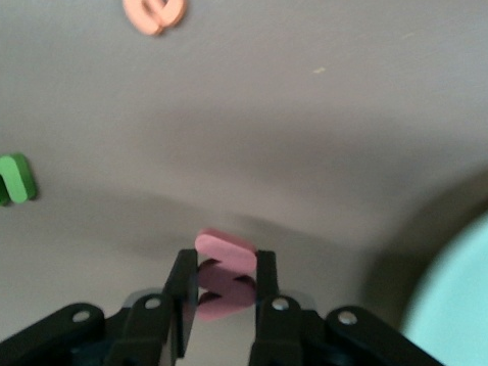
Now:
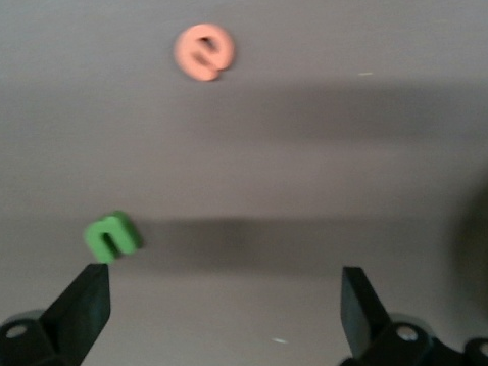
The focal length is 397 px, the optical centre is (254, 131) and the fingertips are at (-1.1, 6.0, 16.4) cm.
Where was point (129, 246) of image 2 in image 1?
[21, 195]
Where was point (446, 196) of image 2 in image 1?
[370, 223]
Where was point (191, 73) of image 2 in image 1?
[134, 20]
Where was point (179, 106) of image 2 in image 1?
[113, 55]
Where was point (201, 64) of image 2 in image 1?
[147, 14]
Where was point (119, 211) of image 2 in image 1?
[21, 153]
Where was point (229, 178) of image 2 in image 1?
[149, 146]
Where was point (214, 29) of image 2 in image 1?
out of view
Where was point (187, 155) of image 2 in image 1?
[109, 110]
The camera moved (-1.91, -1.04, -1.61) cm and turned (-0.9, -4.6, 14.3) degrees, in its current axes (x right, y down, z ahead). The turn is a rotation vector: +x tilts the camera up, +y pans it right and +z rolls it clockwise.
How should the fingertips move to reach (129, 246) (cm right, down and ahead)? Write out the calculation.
In image 1: (21, 195)
Lens distortion: small
Corrected for the turn = (21, 195) rotated by (0.9, 4.6, -14.3) degrees = (83, 235)
Shift in x = 83 - 129 = -46 px
Pixels from centre = 83 - 254 = -171 px
Depth = (focal length * move right - pixels from centre * move ahead) / shift = (397 * (-1.91) - (-171) * (-1.61)) / (-46) = (-758.27 - 275.31) / (-46) = -1033.58 / (-46) = 22.5 cm
Right of the camera = (x - centre x) * depth / focal length = (129 - 254) * 22.5 / 397 = -7.1 cm
Down from the camera = (y - centre y) * depth / focal length = (246 - 131) * 22.5 / 397 = 6.5 cm
Offset = (right, down, depth) - fingertips = (-7.1, 6.5, 22.5) - (-1.1, 6.0, 16.4) = (-6.0, 0.5, 6.1) cm
Between the fingers? no
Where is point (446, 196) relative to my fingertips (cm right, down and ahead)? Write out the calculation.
In image 1: (370, 223)
Lens distortion: small, but the parallax is too slight for a reliable depth
Estimated depth: about 21.2 cm
Right of the camera = (x - centre x) * depth / focal length = (446 - 254) * 21.2 / 397 = 10.3 cm
Down from the camera = (y - centre y) * depth / focal length = (196 - 131) * 21.2 / 397 = 3.5 cm
Offset = (right, down, depth) - fingertips = (10.3, 3.5, 21.2) - (-1.1, 6.0, 16.4) = (11.4, -2.5, 4.8) cm
Between the fingers? no
